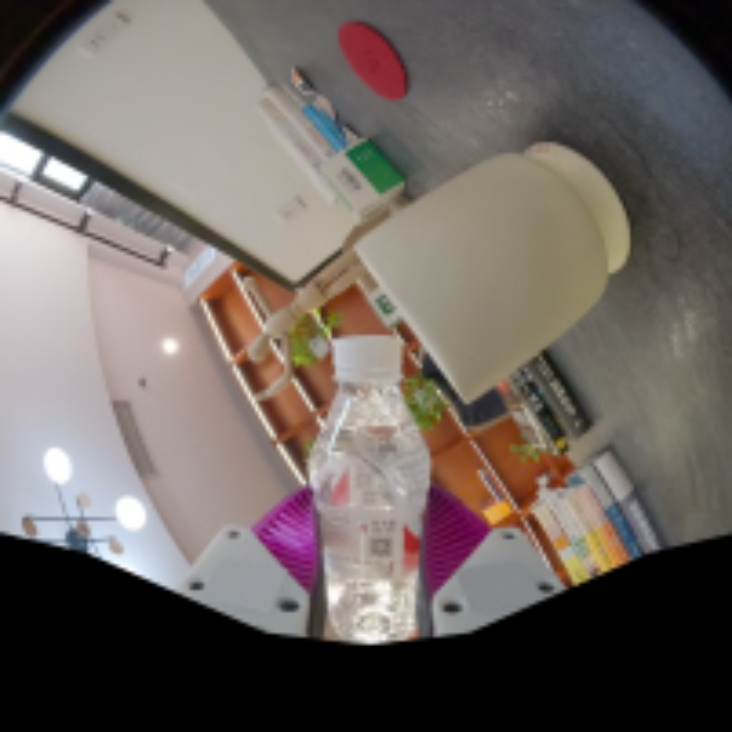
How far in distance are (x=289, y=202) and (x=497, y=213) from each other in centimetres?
100.3

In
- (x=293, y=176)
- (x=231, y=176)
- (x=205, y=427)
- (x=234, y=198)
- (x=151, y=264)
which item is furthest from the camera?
(x=151, y=264)

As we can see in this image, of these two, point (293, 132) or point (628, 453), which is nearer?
point (628, 453)

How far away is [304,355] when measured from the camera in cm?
240.5

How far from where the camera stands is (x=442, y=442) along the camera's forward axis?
2385mm

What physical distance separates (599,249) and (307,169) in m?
0.48

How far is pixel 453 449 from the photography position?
2333 mm

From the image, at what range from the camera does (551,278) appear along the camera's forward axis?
98mm

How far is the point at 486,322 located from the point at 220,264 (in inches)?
118.74

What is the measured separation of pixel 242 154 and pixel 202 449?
1.89 meters

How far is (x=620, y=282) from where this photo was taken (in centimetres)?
12.8

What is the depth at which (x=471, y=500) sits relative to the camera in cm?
234.4

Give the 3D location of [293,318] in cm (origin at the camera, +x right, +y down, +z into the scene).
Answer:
(-10.7, -6.9, 45.6)

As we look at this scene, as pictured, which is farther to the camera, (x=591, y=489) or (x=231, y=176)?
(x=231, y=176)

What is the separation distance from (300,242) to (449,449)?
1850 mm

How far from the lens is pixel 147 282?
2.34m

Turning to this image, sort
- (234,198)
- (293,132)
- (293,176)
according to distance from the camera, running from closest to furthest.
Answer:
(293,132) → (234,198) → (293,176)

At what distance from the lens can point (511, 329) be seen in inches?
4.08

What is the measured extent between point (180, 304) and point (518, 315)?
3229 millimetres

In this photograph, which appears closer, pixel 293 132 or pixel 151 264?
pixel 293 132

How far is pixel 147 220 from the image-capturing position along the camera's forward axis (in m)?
2.10

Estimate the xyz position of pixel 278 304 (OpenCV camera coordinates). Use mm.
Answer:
(-780, -548, 2733)

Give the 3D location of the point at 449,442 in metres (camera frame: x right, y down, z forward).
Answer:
(0.648, 0.596, 2.372)
